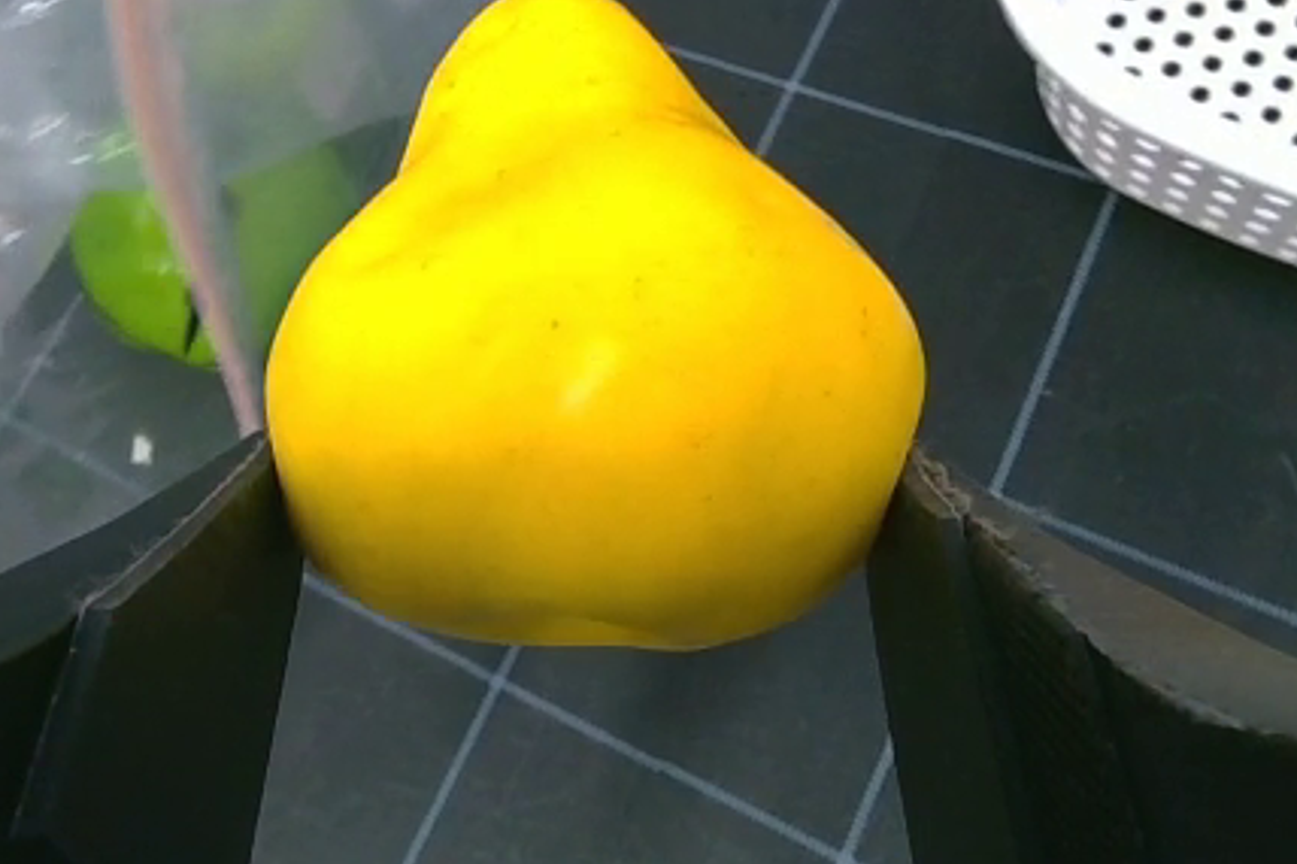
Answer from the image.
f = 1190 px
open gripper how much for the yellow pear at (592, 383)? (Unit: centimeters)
6.4 centimeters
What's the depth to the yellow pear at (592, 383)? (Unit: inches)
4.3 inches
